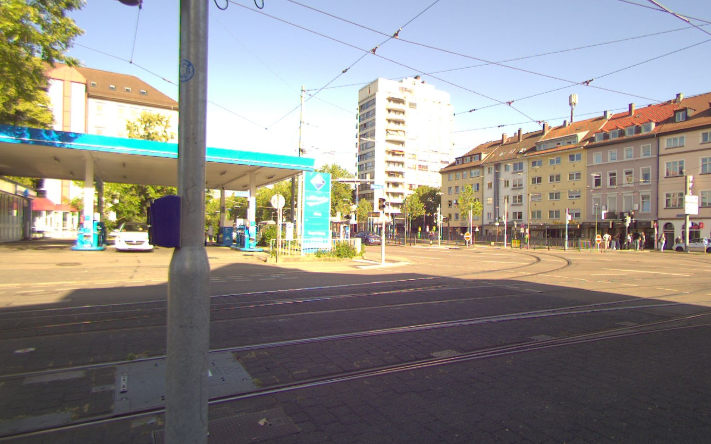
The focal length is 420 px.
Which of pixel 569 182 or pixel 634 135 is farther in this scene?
pixel 569 182

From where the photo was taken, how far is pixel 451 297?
8368 mm

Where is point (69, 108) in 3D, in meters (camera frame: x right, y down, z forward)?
(-32.44, -12.38, 49.99)

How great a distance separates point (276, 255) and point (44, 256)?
856 centimetres

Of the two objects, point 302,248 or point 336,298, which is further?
point 302,248

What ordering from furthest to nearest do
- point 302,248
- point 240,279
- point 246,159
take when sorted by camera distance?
point 246,159
point 302,248
point 240,279

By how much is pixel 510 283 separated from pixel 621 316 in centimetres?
390

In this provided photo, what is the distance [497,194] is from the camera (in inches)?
3028

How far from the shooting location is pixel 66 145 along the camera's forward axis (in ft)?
65.4

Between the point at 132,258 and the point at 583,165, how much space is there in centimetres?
6299

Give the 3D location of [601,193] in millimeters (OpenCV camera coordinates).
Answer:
(35470, -3950, 59654)

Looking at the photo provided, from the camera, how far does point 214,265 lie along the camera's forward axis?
15462mm

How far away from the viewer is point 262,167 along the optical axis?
2576cm

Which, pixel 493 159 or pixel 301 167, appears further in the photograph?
pixel 493 159

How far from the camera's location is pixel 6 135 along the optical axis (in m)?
18.2

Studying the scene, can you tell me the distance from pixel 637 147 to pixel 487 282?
2253 inches

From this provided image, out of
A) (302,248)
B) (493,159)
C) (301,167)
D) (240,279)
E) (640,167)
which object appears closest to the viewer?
(240,279)

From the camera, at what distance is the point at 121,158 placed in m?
23.4

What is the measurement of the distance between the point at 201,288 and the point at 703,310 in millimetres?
9969

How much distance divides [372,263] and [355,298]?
9.36 m

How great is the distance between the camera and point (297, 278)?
453 inches

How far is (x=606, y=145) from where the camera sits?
5902cm

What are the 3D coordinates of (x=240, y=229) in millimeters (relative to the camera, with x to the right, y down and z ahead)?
(-6983, 425, 26227)
